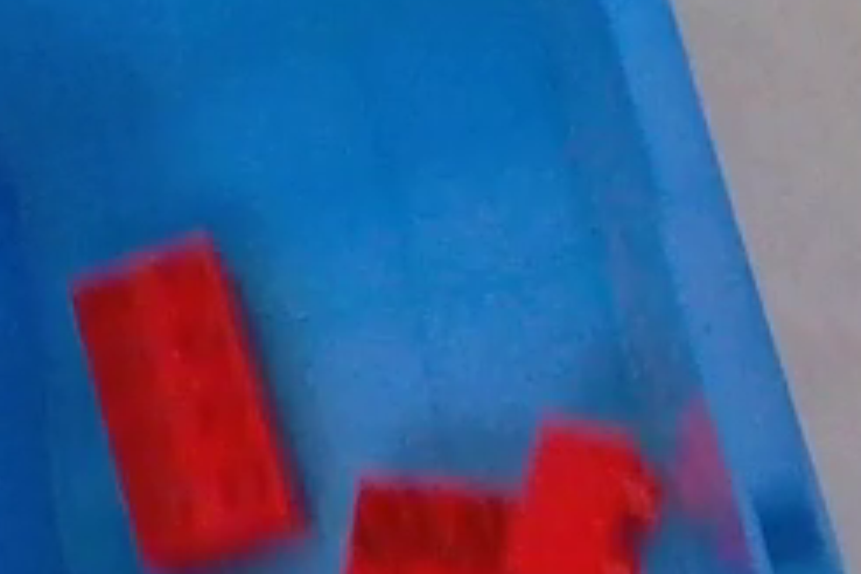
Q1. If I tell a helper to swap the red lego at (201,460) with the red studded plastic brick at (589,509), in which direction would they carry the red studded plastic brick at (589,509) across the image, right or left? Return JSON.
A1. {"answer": "left"}

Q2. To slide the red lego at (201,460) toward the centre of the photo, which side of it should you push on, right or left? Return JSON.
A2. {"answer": "left"}

